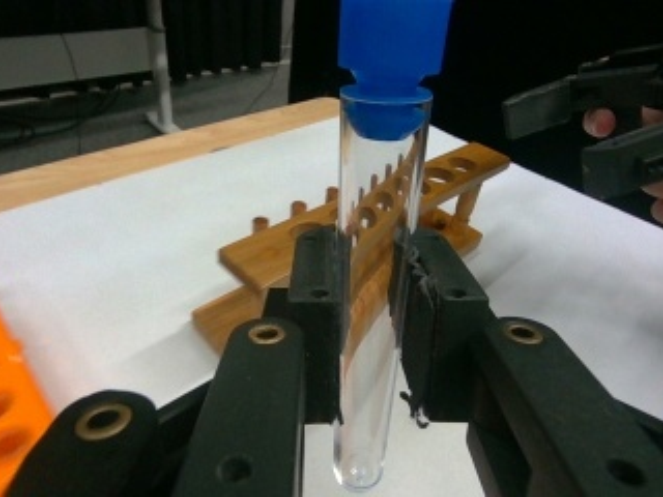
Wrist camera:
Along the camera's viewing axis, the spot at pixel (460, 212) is 14.6 inches out.
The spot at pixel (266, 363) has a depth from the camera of 2.5 inches.
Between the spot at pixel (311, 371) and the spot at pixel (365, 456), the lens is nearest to the spot at pixel (311, 371).
